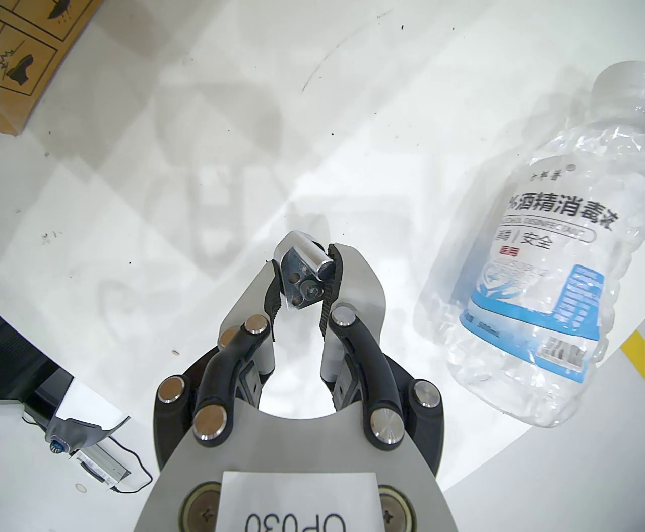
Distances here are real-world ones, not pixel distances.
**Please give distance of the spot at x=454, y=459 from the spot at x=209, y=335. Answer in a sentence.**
distance from the spot at x=454, y=459 to the spot at x=209, y=335 is roughly 112.5 cm

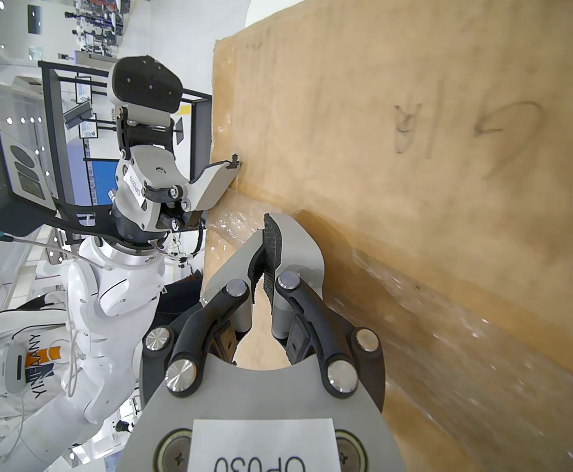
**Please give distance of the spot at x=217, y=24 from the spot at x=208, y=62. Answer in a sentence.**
distance from the spot at x=217, y=24 to the spot at x=208, y=62 is roughly 29.1 cm

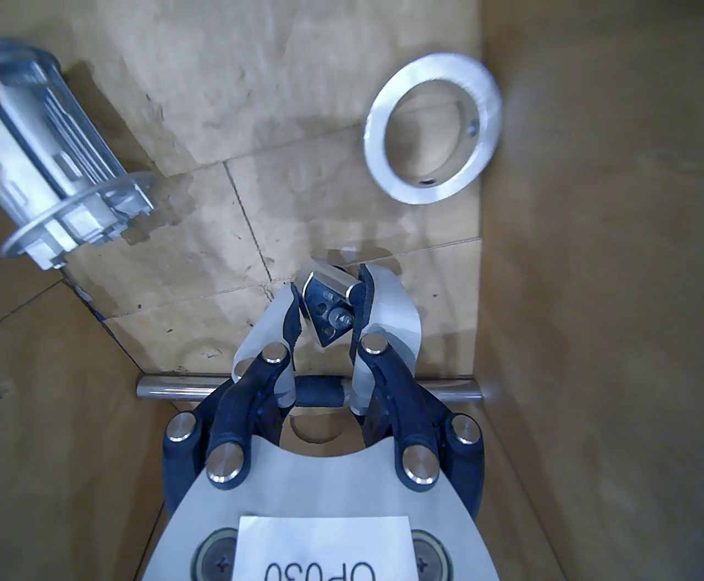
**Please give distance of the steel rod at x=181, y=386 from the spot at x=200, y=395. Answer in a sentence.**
distance from the steel rod at x=181, y=386 to the spot at x=200, y=395 is roughly 6.2 cm

